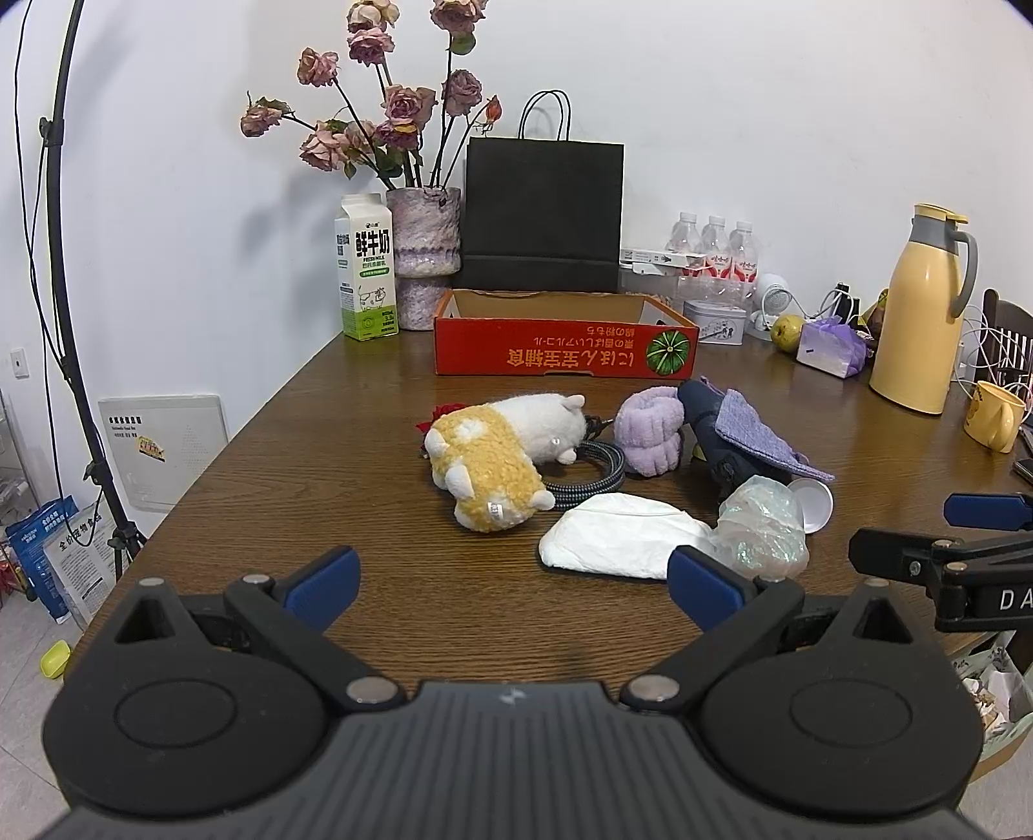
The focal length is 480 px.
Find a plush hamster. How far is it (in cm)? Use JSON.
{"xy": [482, 450], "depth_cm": 29.6}
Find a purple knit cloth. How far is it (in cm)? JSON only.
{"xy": [647, 424], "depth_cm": 34.8}
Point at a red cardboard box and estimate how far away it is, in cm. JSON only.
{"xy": [514, 333], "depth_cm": 55.0}
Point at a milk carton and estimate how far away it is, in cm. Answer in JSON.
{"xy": [363, 231], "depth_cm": 65.7}
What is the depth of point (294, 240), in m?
0.800
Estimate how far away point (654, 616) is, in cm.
23.8
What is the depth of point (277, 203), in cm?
76.5
